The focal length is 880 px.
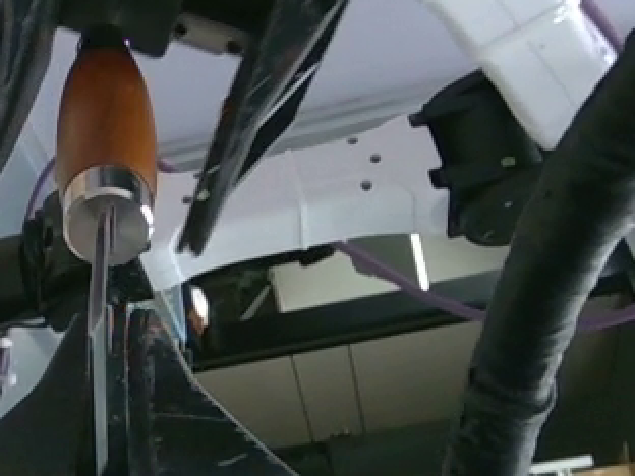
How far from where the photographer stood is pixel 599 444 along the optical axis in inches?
195.60

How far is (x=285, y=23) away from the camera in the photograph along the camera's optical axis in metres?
0.254

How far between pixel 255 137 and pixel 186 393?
0.626 ft

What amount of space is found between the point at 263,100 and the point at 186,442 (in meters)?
0.175

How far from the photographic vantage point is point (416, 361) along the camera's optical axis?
15.311ft

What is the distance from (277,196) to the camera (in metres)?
0.554

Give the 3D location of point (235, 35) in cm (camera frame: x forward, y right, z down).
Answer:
(30.3, -2.9, -7.0)

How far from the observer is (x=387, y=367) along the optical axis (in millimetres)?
4647

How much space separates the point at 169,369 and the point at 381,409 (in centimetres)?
479.0

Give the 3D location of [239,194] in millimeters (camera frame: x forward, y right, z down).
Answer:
(555, -51, -27)

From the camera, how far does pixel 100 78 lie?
215 millimetres

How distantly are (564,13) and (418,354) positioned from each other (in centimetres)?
427.7

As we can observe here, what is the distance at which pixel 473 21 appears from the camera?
17.29 inches

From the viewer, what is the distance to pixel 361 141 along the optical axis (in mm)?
570

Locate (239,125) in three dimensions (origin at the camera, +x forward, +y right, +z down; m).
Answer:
(0.254, -0.023, -0.033)

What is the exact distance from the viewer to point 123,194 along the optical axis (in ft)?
0.585
